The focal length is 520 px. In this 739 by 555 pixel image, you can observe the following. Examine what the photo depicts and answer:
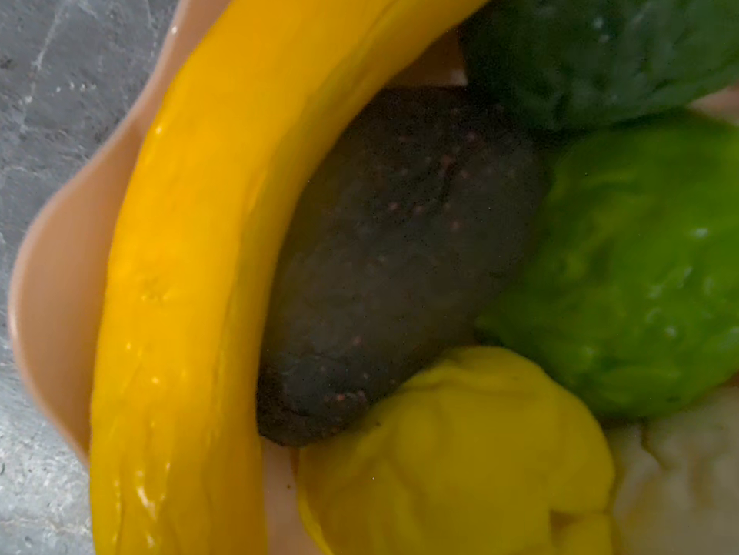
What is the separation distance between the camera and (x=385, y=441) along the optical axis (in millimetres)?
117

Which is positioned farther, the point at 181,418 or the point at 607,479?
the point at 607,479

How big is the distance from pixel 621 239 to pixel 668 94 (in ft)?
0.084

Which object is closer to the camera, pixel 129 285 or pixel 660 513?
pixel 129 285

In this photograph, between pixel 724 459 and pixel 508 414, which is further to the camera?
pixel 724 459

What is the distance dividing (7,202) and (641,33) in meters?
0.149

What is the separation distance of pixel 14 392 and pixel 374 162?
121mm

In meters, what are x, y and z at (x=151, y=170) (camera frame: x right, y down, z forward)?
(-0.037, -0.017, 0.083)

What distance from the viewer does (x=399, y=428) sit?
117mm

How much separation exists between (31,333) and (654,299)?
0.409ft

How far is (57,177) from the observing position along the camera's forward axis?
137mm

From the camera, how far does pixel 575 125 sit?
0.131m

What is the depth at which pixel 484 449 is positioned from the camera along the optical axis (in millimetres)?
116

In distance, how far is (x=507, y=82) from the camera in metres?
0.123

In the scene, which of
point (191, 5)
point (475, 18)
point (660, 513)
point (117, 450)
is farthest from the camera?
point (660, 513)

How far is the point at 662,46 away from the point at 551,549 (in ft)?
0.295

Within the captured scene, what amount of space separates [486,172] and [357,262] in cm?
3.0

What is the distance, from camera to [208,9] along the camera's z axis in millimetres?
101

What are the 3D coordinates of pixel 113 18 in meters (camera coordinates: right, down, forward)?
(-0.074, -0.071, 0.143)

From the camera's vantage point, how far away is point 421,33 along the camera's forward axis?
0.099m

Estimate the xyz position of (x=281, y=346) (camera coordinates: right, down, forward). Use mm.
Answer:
(-18, 13, 104)

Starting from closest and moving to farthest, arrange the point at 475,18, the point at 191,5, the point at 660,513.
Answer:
the point at 191,5 → the point at 475,18 → the point at 660,513

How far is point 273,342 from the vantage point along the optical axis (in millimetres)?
103
